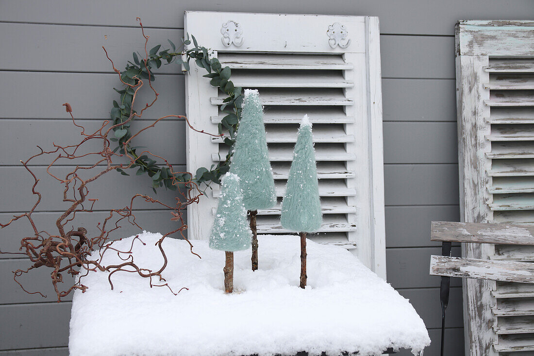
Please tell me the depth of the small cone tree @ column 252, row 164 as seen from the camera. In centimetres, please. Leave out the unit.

96.9

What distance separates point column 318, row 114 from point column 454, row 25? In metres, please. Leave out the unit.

0.474

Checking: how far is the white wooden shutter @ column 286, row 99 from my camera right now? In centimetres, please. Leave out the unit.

133.4

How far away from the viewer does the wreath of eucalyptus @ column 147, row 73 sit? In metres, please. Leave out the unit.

1.293

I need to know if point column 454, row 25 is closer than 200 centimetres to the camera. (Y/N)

Y

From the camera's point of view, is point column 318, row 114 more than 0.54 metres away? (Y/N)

Y

